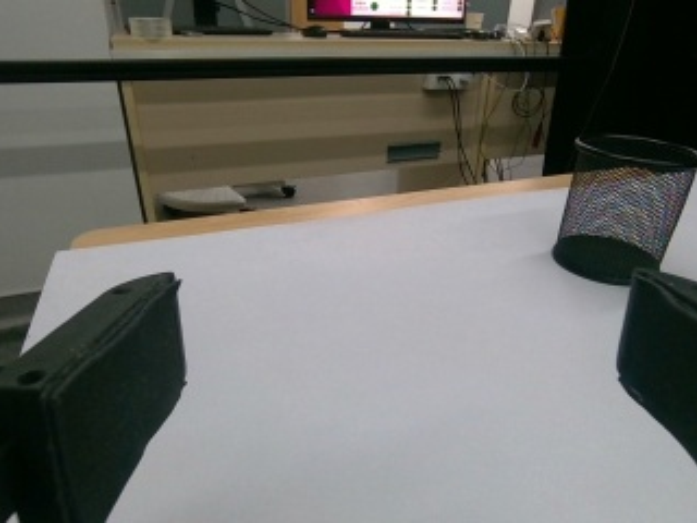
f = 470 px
The spot at pixel <347, 149> lies at roughly 1.58 m from the camera.
The actual distance between the spot at pixel <438, 227> and the spot at pixel <406, 105> is close to 1.21 m.
The camera depth at the spot at pixel <340, 360> is 0.28 m.
Depth-wise, the spot at pixel <406, 105> exceeds the spot at pixel <33, 249> by 0.26 m.
Seen from the camera, the spot at pixel <271, 86> lies at a depth of 1.38 m.
Of the spot at pixel <245, 142> and the spot at pixel <438, 227>, the lower depth value goes to the spot at pixel <438, 227>.
Going straight from the spot at pixel <347, 149> to the spot at pixel <33, 249> covers 0.97 m.
